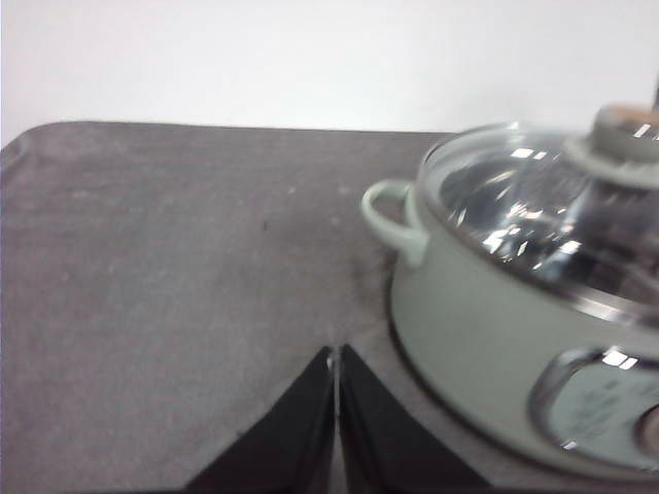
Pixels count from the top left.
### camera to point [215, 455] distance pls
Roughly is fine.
Depth: 29 cm.

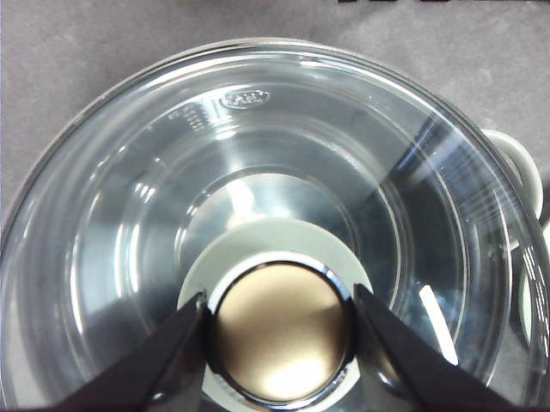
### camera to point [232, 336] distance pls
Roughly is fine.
Depth: 10 cm.

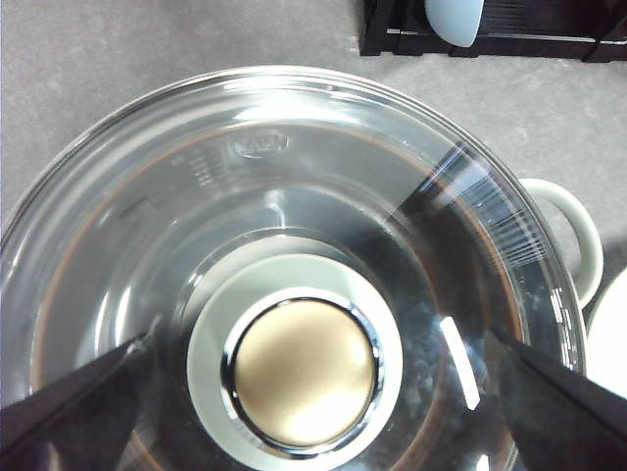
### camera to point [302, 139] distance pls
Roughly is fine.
Depth: 21 cm.

